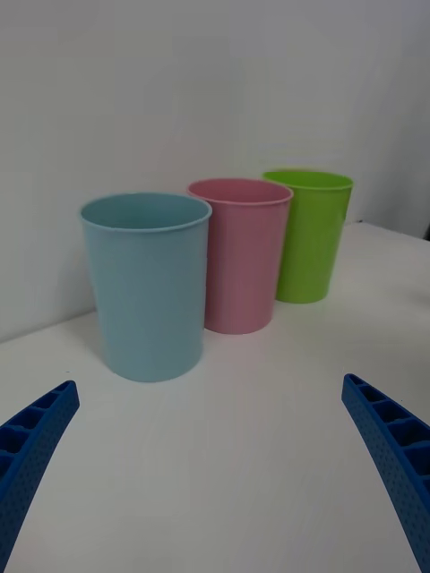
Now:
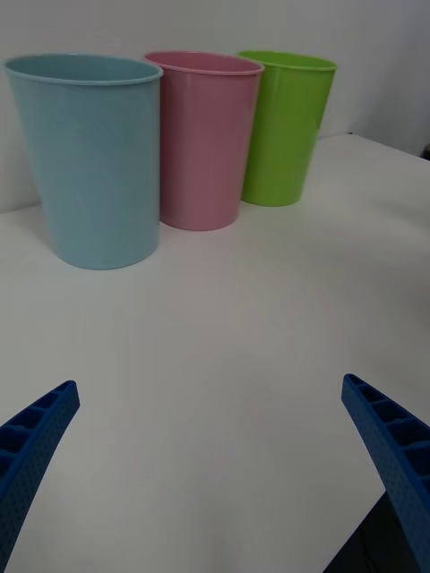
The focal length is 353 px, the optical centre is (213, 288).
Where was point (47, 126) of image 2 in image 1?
[117, 265]
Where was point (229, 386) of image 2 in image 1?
[299, 511]
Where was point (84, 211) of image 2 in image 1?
[142, 332]
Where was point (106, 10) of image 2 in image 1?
[152, 153]
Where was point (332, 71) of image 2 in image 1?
[350, 188]
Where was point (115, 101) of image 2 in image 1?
[176, 242]
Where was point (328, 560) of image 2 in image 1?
out of view
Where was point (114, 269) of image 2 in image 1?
[165, 380]
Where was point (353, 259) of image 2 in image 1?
[391, 356]
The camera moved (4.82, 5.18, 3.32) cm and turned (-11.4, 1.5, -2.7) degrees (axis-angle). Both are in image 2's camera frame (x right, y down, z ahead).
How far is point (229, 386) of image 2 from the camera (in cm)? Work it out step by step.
Match in image 1: (299, 511)
Lens distortion: small
With the camera's turn undone = (299, 511) rotated by (11.4, -1.5, 2.7) degrees = (274, 425)
Disparity in x = 274 - 229 = 45 px
Pixels from centre = 274 - 213 = 61 px
Depth = (focal length · move right - pixels from centre · move ahead) / disparity = (353 · 4.82 - 61 · 3.32) / 45 = (1701.46 - 202.52) / 45 = 1498.94 / 45 = 33.3 cm
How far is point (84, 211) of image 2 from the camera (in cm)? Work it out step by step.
Match in image 1: (142, 332)
Lens distortion: small
With the camera's turn undone = (142, 332) rotated by (11.4, -1.5, 2.7) degrees = (132, 258)
Disparity in x = 132 - 84 = 48 px
Pixels from centre = 132 - 213 = -81 px
Depth = (focal length · move right - pixels from centre · move ahead) / disparity = (353 · 4.82 - (-81) · 3.32) / 48 = (1701.46 - (-268.92)) / 48 = 1970.38 / 48 = 41.0 cm
